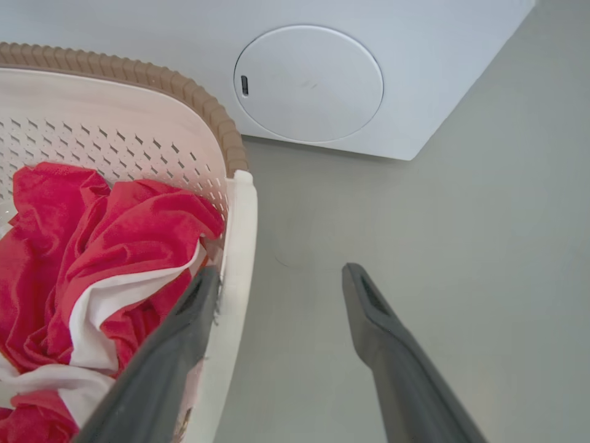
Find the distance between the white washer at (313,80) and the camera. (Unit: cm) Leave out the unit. 24.7
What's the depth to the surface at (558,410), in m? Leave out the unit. 0.254
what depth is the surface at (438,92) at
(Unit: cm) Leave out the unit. 24.2
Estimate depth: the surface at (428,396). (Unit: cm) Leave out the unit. 6.1
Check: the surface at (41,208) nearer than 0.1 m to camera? no
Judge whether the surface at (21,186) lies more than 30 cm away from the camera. no
